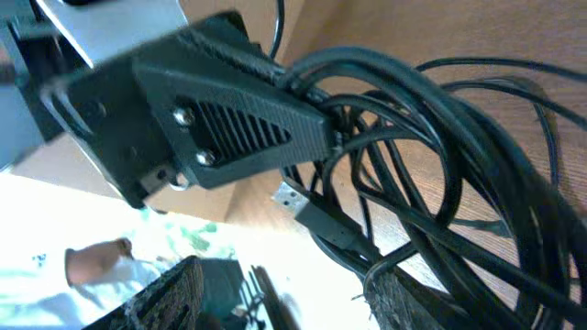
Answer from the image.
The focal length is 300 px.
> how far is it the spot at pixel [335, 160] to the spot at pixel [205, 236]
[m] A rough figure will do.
2.69
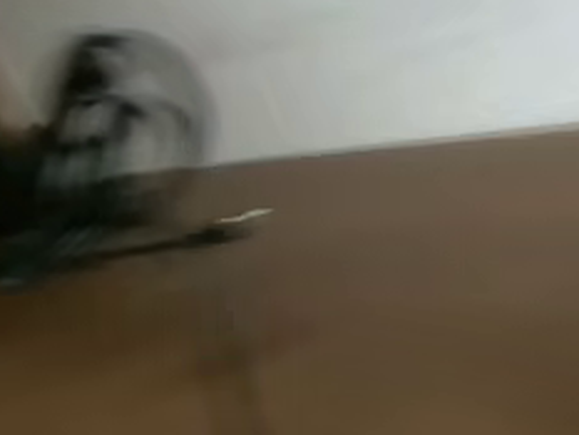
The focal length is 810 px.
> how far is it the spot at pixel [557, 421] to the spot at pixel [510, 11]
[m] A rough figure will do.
0.38
